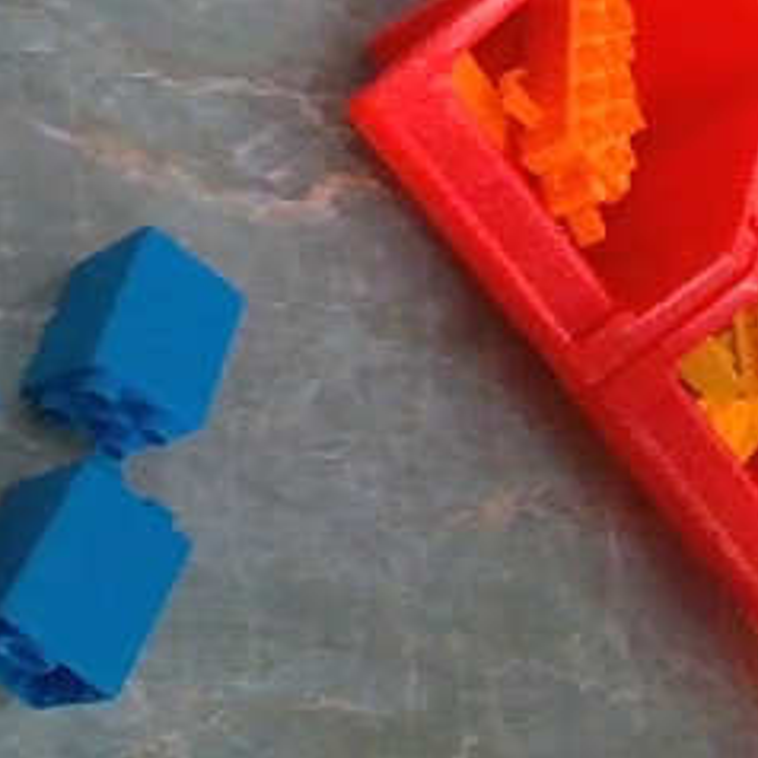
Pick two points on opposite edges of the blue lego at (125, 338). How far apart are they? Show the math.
True size ≈ 4.2 cm
Opposite edges: (57, 309), (218, 378)
Apparent size = √((218 - 57)² + (378 - 309)²) = 175 px
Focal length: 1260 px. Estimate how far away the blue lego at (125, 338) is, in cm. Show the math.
Distance from the camera = focal length · true size / apparent size = 1260 · 4.2 / 175 = 30.2 cm
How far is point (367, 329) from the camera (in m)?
0.38
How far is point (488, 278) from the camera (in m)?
0.39
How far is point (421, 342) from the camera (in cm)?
39.5
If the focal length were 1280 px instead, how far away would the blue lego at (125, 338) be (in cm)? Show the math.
Distance from the camera = focal length · true size / apparent size = 1280 · 4.2 / 175 = 30.7 cm
